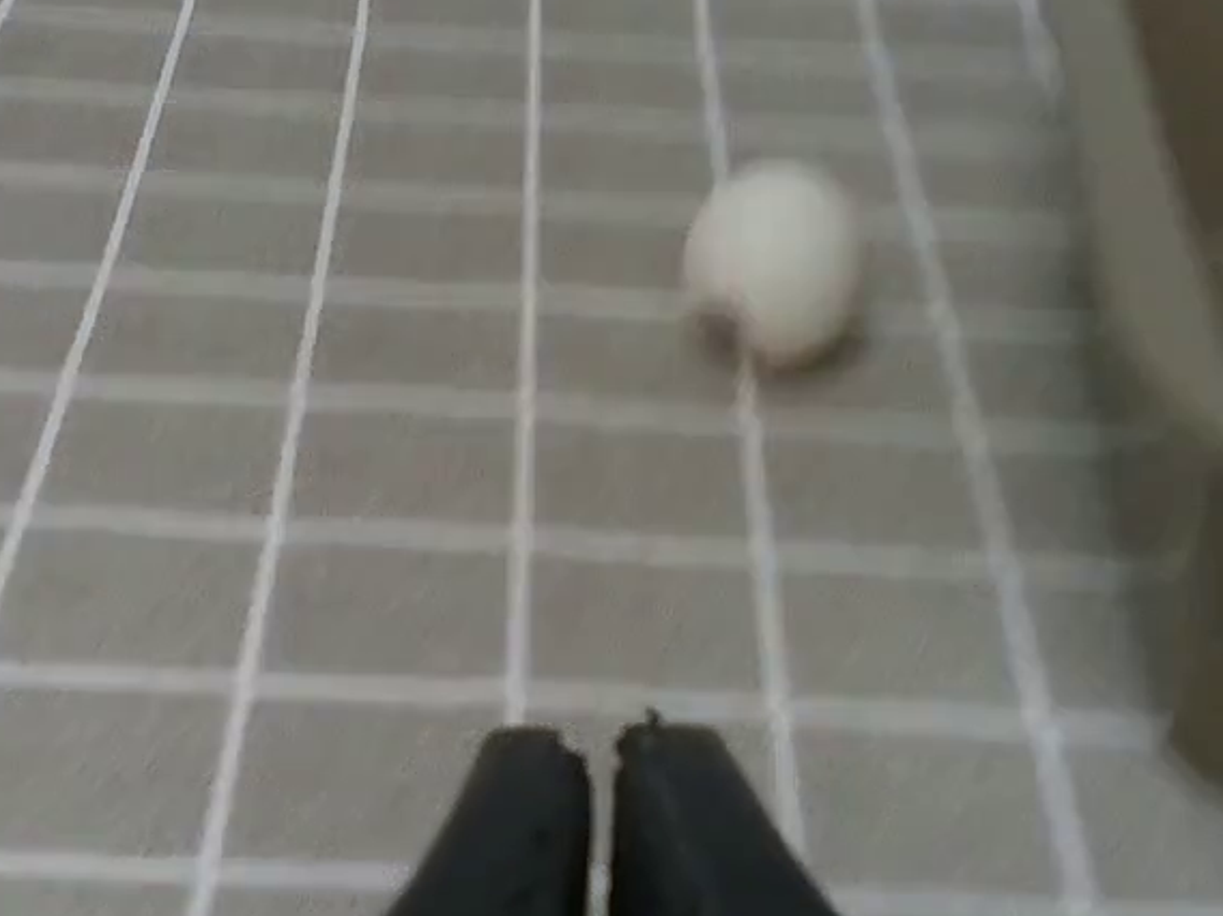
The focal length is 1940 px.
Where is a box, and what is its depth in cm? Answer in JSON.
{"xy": [1144, 231], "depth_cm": 30.8}
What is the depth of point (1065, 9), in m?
0.364
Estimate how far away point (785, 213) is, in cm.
41.6
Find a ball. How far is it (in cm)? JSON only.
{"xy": [770, 259], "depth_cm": 41.3}
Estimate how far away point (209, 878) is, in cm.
30.2
